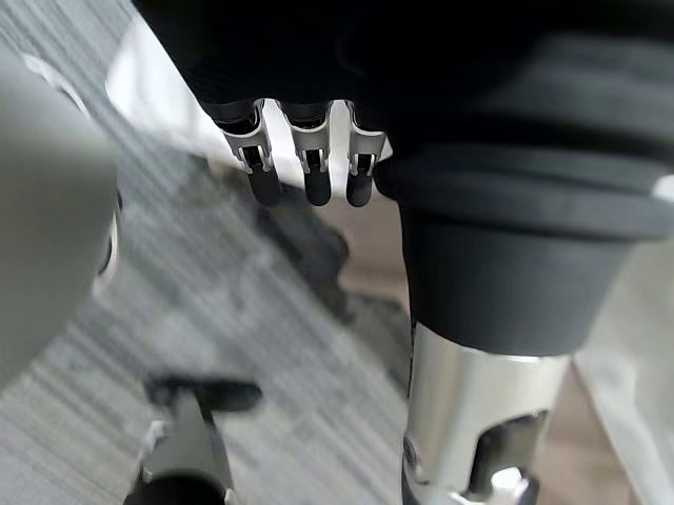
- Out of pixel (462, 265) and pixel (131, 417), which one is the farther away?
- pixel (131, 417)
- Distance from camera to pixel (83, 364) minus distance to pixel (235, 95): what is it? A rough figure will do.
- 49 centimetres
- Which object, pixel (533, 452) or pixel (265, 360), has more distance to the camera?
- pixel (265, 360)
